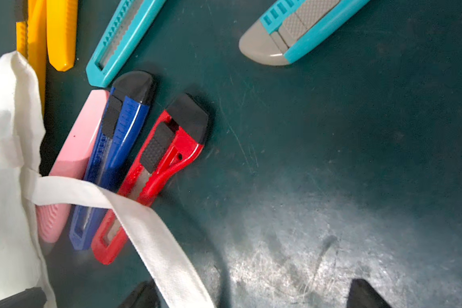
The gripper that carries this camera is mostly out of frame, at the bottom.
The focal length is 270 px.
- end effector approach offset of the pink knife at (79,142): 0.14 m
- sideways alignment to the pink knife at (79,142): left: 0.14 m
- the handle strap at (155,242) side relative to gripper (left/right): left
- fingers to the handle strap at (155,242) forward along the gripper's pointing direction: 0.07 m
